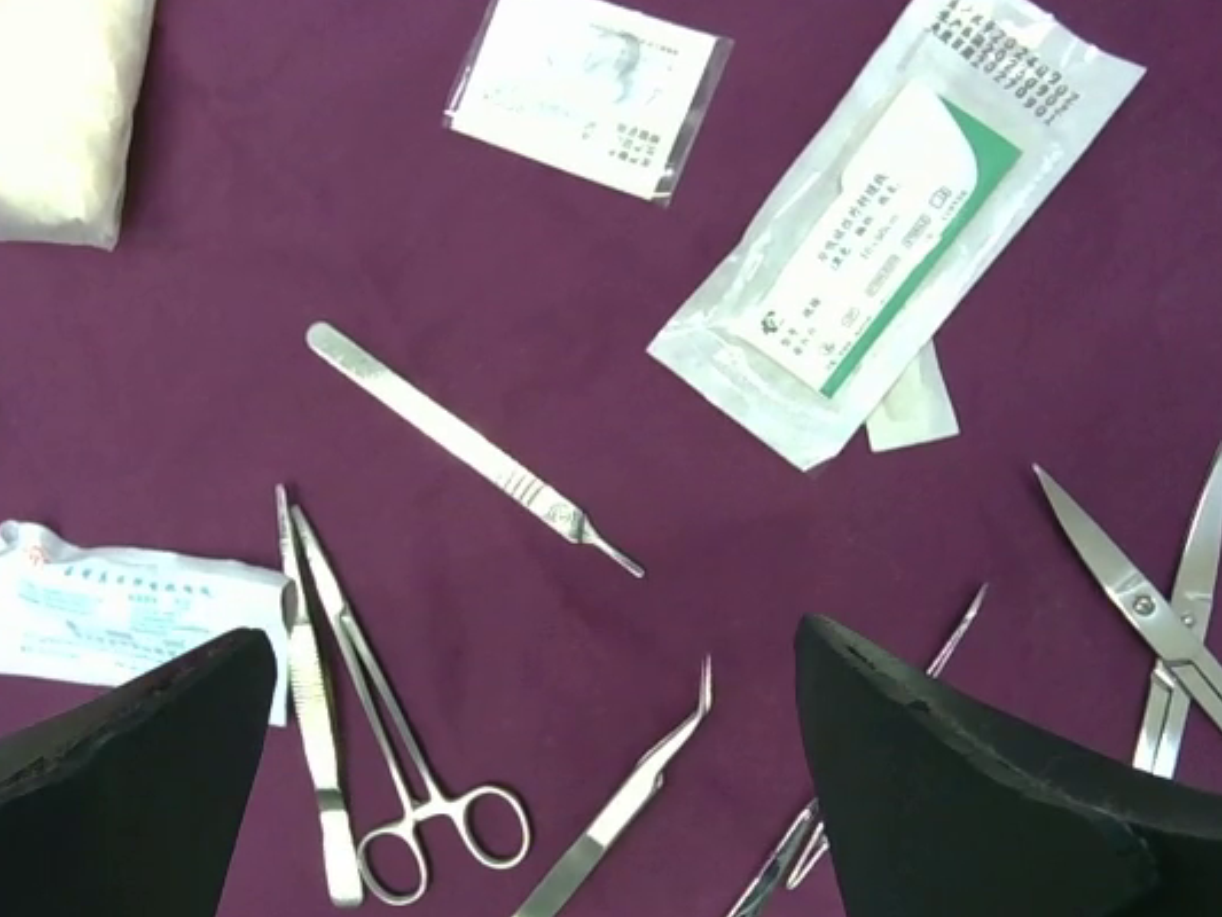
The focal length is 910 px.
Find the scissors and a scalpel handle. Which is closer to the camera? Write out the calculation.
Scissors: pixel (1165, 624), depth ≈ 23.5 cm
Scalpel handle: pixel (471, 450), depth ≈ 26.9 cm
Depths: 23.5 < 26.9
Closer: scissors
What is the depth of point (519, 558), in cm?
26.8
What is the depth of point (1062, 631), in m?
0.241
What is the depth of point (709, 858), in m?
0.262
